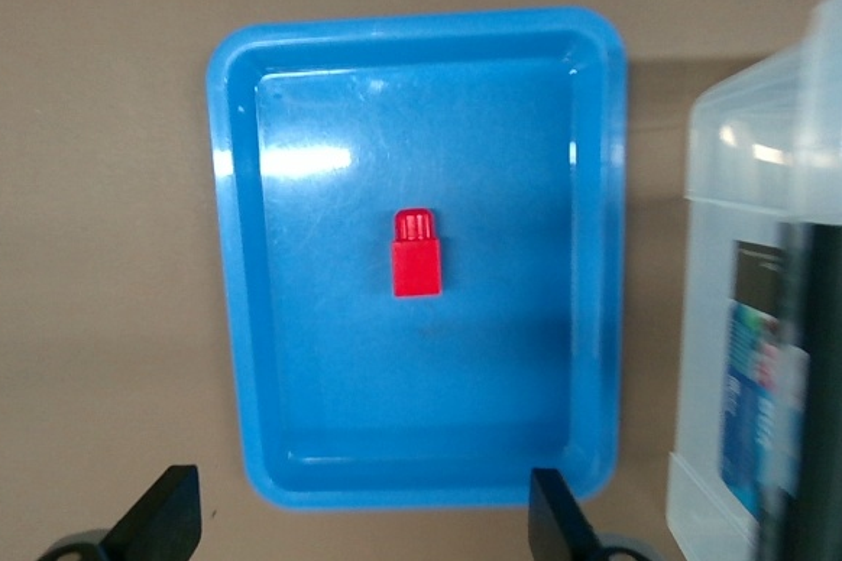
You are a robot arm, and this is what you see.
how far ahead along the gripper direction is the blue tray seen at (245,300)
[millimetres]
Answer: 224 mm
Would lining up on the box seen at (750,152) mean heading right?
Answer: yes
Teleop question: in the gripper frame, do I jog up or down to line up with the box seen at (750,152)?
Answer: up
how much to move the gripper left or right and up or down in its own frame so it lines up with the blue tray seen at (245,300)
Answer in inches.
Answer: 3.8 in to the left; 1.4 in up
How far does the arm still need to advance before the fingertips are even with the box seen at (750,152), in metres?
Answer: 0.136 m
